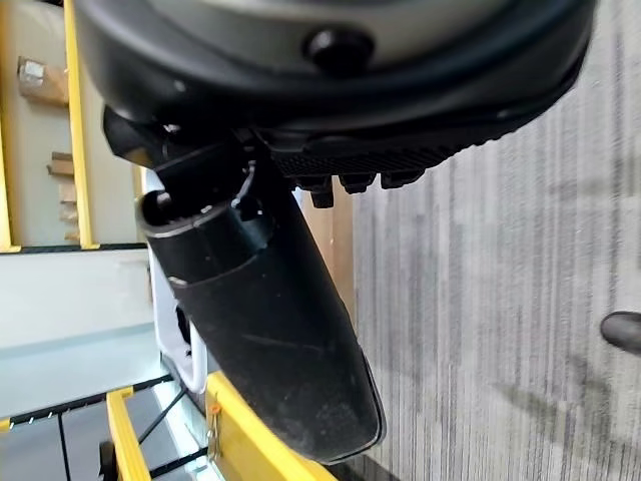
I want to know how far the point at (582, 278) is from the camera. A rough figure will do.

51 centimeters.

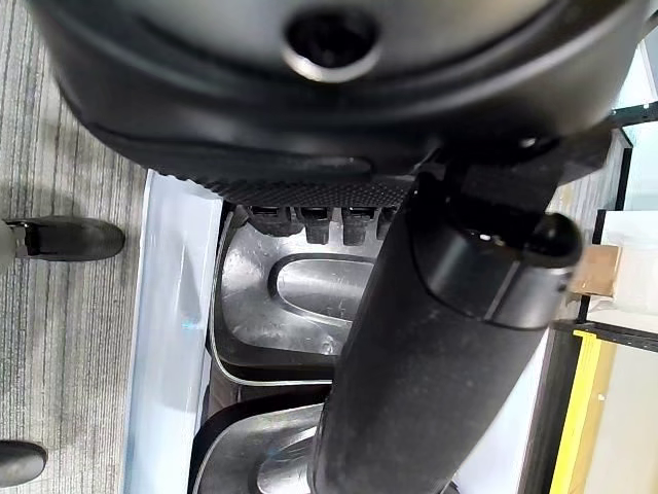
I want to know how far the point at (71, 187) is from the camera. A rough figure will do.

49 centimeters.

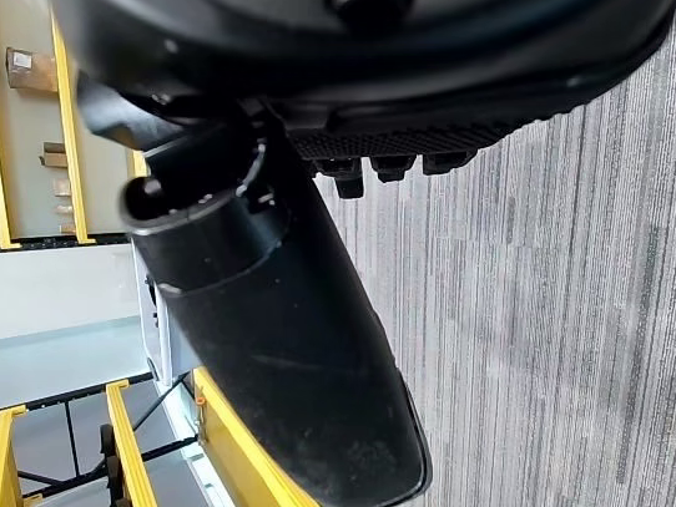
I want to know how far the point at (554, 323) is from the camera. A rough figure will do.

65 centimeters.

